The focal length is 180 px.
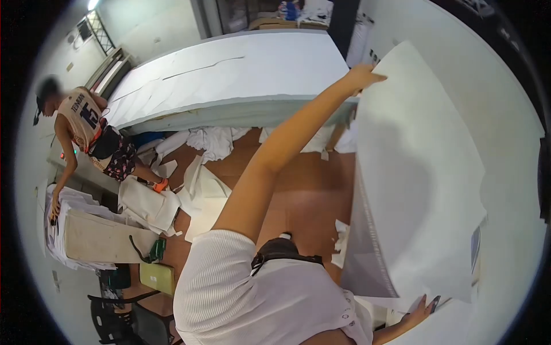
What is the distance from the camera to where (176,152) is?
1.65m

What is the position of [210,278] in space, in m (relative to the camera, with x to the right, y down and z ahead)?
(-0.071, 0.096, 0.140)

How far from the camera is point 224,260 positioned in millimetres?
161

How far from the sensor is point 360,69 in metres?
0.28

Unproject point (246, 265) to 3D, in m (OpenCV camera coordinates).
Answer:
(-0.043, 0.100, 0.182)

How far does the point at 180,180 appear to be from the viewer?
1.53 metres

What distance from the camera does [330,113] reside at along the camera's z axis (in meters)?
0.30

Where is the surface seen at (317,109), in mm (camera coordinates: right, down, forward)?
(61, -124, 293)

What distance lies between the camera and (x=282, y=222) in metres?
1.43

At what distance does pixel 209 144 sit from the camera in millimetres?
1599

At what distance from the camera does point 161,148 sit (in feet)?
5.30

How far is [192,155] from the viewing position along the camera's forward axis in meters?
1.60
